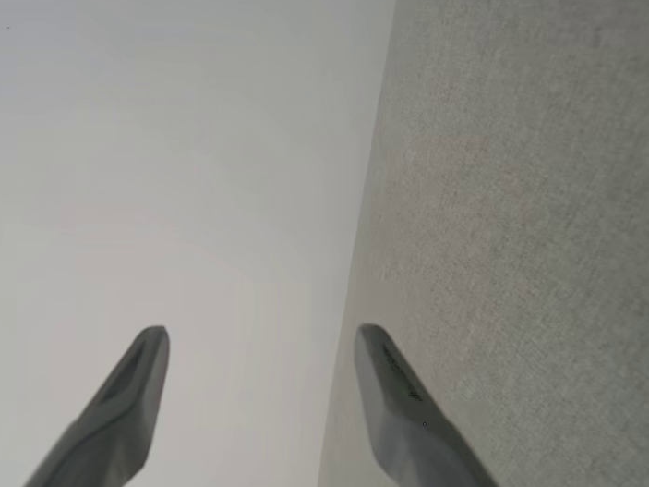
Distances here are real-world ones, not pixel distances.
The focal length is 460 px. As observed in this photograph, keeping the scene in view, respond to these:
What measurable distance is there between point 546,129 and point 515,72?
3.4 cm

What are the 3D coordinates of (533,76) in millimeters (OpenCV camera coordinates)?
(83, -67, 200)

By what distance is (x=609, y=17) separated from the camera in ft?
0.543

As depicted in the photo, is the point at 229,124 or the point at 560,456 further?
the point at 229,124

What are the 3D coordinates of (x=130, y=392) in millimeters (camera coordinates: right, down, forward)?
(-35, 27, 78)

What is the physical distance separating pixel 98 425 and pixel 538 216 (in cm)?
18.2

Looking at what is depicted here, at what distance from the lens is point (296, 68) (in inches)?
20.18

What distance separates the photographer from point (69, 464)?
0.062m

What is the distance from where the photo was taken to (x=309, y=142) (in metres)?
0.550

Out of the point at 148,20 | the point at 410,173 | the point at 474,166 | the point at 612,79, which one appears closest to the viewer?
the point at 612,79

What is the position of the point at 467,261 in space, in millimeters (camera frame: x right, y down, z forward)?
(72, 10, 247)

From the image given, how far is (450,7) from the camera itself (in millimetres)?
270

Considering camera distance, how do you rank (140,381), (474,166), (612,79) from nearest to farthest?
(140,381) → (612,79) → (474,166)

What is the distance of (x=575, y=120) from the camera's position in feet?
0.591

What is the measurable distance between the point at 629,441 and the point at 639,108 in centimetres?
10.7

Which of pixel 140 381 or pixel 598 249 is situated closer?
pixel 140 381

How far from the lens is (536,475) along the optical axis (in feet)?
0.657

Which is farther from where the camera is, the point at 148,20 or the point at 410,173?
the point at 148,20

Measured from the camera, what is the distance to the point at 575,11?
17.9cm

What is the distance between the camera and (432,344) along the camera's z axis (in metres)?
0.282

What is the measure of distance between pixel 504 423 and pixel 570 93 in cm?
14.2

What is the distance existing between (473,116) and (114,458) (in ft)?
0.739

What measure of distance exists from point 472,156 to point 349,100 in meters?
0.328
